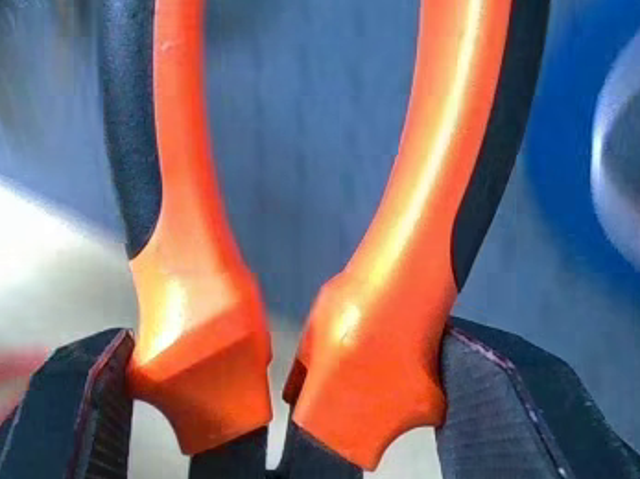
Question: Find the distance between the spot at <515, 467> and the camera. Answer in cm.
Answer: Around 7.5 centimetres.

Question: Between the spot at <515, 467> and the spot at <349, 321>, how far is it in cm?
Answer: Around 2.6 centimetres.

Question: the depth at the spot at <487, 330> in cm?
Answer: Around 9.3 centimetres.

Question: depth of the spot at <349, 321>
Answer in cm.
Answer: Around 9.0 centimetres.

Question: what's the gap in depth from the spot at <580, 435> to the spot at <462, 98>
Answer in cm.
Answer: Around 2.1 centimetres.

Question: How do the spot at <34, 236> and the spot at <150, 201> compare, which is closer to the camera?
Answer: The spot at <150, 201>.

